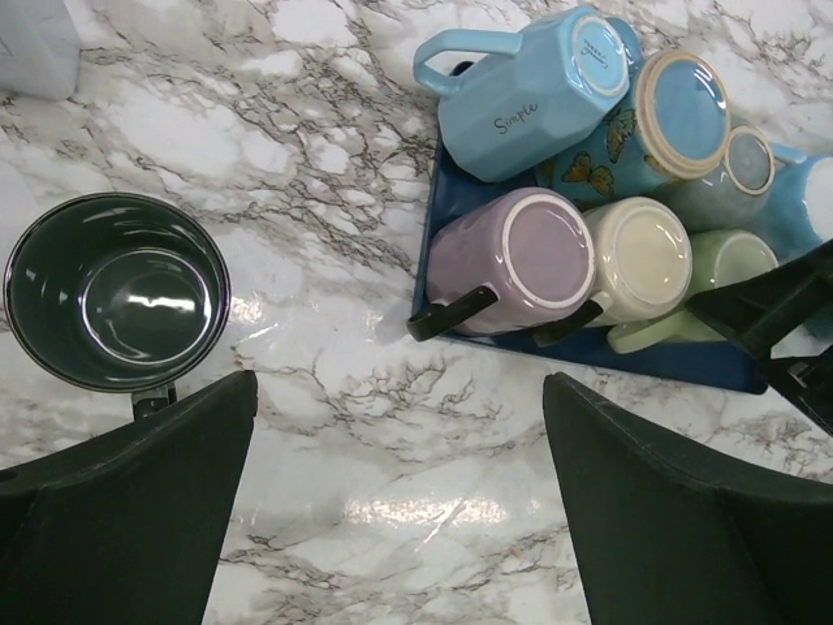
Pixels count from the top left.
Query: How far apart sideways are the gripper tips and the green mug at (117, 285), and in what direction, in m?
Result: Left 0.171 metres.
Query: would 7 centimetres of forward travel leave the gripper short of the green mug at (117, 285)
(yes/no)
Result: Yes.
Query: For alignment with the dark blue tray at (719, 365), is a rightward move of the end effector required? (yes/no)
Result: Yes.
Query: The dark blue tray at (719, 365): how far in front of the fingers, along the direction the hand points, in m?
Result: 0.188 metres.
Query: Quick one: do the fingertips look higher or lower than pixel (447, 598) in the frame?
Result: Higher.
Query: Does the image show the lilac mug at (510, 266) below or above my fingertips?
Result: Above.
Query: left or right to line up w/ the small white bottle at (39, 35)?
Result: Left.
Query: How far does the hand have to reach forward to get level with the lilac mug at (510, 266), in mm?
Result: 130 millimetres.
